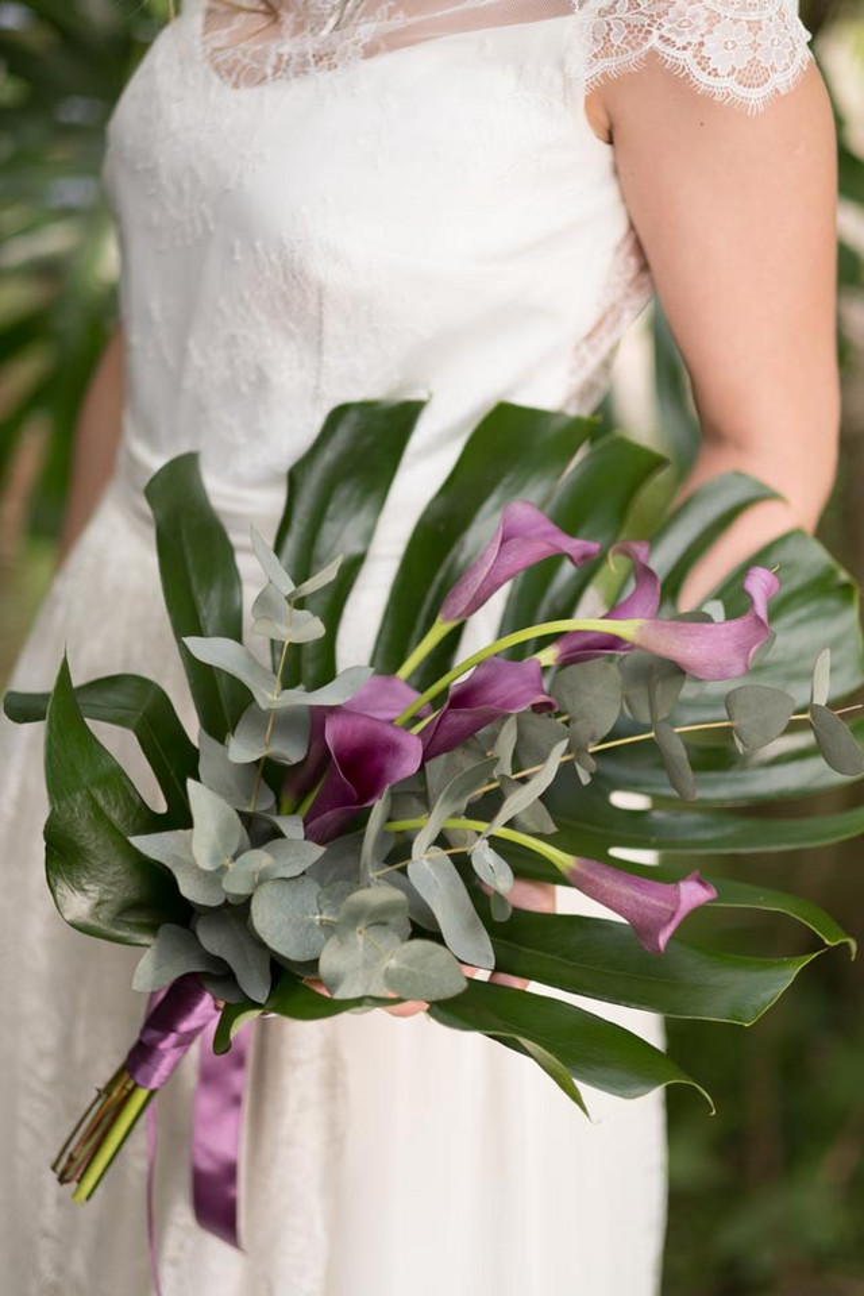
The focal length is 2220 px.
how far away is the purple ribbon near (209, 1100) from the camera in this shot It's 1.29 metres away.
